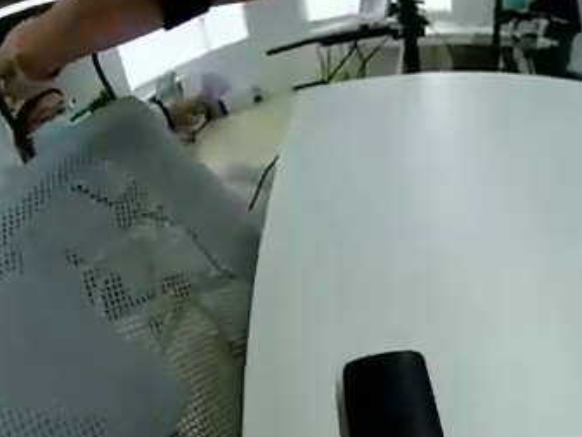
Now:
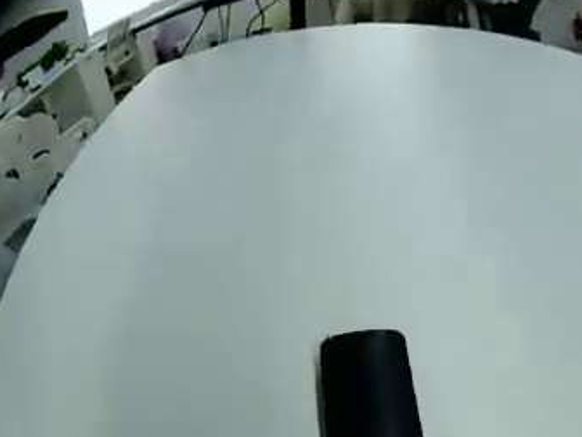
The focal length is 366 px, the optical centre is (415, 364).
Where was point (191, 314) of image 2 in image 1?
out of view
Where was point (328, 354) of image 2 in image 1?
moved
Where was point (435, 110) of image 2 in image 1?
out of view
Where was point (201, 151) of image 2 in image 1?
[499, 160]
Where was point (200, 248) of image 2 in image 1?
out of view
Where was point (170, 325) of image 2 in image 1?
out of view
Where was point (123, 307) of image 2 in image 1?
[547, 274]
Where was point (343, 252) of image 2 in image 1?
out of view
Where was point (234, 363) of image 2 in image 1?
out of view
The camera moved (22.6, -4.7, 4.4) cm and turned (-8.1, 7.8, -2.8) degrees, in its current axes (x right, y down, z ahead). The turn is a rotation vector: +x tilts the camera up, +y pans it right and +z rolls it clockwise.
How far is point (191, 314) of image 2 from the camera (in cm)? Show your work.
Match in image 1: out of view, so can't triangulate
Depth ≈ 16.5 cm
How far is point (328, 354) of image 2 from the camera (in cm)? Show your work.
Match in image 1: it moved, so can't triangulate
Depth ≈ 15.3 cm
